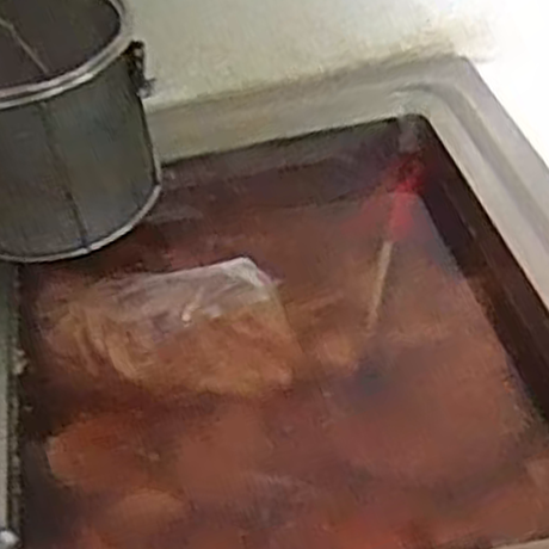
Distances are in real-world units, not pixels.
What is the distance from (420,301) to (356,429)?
0.158 metres

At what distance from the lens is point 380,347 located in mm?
805

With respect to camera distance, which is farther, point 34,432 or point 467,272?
point 467,272

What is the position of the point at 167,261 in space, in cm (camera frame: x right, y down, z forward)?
(-10.2, -1.2, 90.9)

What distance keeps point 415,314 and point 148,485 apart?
274 mm

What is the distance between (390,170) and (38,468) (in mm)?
448

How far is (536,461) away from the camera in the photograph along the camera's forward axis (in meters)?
0.693

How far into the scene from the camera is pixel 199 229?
0.929 m

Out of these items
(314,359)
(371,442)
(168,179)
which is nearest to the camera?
(371,442)

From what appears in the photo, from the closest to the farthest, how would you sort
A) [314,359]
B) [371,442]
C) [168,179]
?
[371,442], [314,359], [168,179]

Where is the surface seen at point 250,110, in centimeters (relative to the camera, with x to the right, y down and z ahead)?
(-2.6, -16.3, 97.4)

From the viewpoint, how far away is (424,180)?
91.7cm

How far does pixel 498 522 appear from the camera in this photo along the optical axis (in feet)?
2.200

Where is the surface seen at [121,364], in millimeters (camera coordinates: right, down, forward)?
(-128, 75, 784)

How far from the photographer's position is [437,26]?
98.5 cm

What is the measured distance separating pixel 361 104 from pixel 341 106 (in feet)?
0.062

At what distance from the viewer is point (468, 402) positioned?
2.411 ft

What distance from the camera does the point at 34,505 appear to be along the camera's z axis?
676 millimetres

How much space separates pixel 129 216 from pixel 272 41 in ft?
0.814

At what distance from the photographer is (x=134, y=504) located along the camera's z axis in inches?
27.23

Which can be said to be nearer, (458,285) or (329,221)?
(458,285)

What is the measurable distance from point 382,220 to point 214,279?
219 mm
